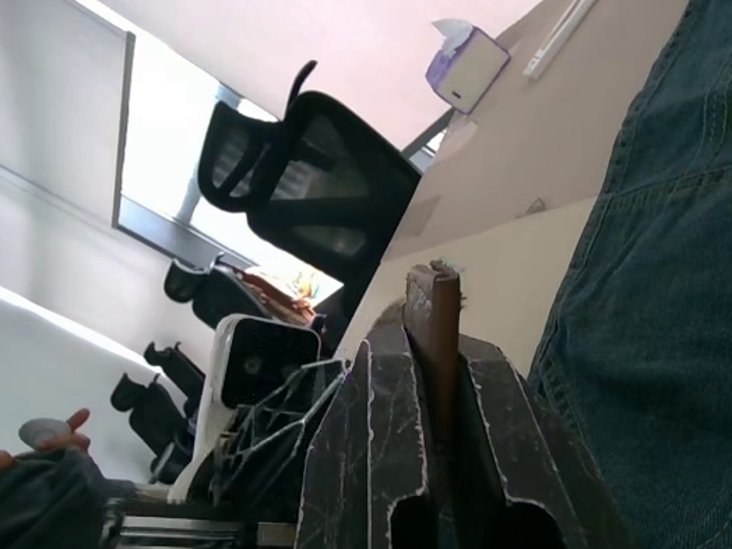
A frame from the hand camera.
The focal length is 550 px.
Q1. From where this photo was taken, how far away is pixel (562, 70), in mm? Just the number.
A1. 528

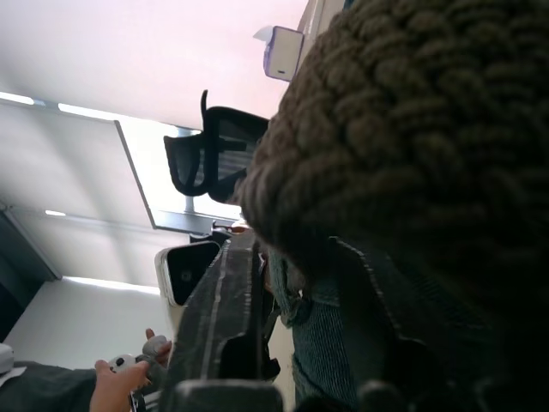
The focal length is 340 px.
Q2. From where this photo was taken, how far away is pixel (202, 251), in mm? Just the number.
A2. 235

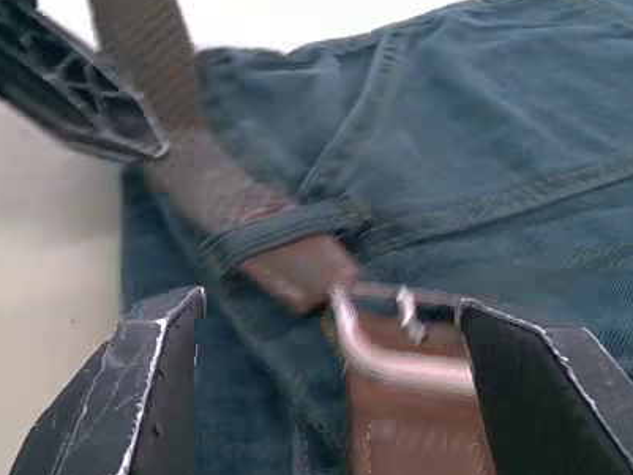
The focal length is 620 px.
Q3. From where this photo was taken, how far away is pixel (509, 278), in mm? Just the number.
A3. 176

